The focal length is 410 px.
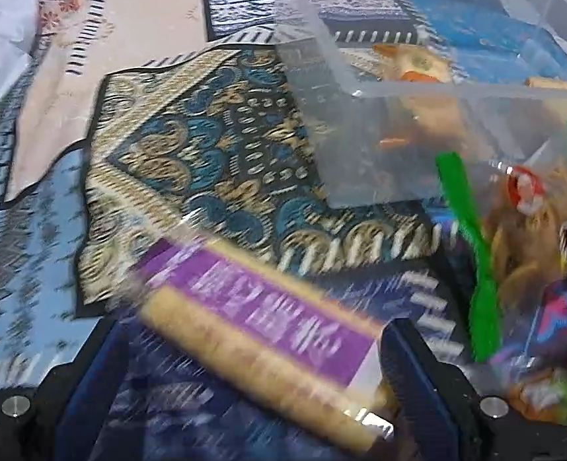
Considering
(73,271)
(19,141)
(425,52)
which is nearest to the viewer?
(73,271)

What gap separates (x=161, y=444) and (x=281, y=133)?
16.1 centimetres

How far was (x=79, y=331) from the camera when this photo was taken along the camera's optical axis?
0.488 ft

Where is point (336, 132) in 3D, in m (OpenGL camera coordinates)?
(0.021, 0.038, -0.153)

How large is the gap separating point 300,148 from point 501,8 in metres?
0.23

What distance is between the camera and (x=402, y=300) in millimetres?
156

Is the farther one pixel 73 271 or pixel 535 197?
pixel 73 271

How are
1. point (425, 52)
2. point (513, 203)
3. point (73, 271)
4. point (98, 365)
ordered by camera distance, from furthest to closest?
point (425, 52)
point (73, 271)
point (513, 203)
point (98, 365)

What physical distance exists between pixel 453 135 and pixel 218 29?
21.6 cm

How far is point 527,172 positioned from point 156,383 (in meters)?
0.16

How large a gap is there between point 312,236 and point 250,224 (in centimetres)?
2.8

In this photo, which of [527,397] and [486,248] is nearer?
[527,397]

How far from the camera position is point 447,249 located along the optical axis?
0.568 feet

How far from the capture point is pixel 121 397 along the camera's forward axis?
0.437 ft

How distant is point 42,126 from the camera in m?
0.24

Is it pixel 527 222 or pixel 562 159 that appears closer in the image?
pixel 527 222

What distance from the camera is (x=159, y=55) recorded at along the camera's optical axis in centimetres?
26.8

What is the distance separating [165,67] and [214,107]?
0.07 meters

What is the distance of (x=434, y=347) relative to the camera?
0.14m

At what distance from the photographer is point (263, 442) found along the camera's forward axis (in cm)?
12.3

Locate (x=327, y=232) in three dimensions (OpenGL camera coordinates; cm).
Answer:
(1.9, -0.1, -17.6)

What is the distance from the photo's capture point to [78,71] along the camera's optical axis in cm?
25.0

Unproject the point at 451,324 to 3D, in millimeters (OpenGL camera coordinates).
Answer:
(67, -38, -150)
